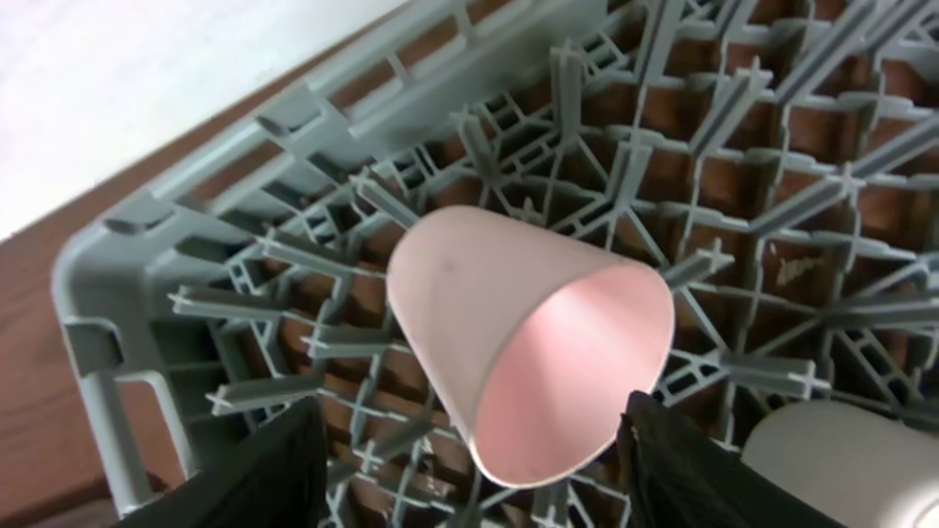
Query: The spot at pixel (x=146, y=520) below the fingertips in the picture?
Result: Yes.
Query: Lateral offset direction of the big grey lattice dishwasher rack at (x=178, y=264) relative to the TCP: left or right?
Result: Pretty sure it's left.
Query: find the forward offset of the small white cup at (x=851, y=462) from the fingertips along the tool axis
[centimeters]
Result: 6.1cm along the approach axis.
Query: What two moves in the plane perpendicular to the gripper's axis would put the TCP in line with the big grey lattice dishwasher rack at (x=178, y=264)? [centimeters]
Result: Move 17.3cm to the left and 4.8cm down.
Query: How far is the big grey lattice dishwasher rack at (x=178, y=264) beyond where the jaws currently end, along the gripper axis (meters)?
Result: Roughly 0.183m ahead of the tips.
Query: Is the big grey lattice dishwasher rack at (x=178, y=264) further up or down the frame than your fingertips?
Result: In the frame, the big grey lattice dishwasher rack at (x=178, y=264) appears further up.
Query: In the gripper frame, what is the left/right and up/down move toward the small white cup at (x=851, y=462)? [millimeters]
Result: It's 147mm to the right and 74mm down.
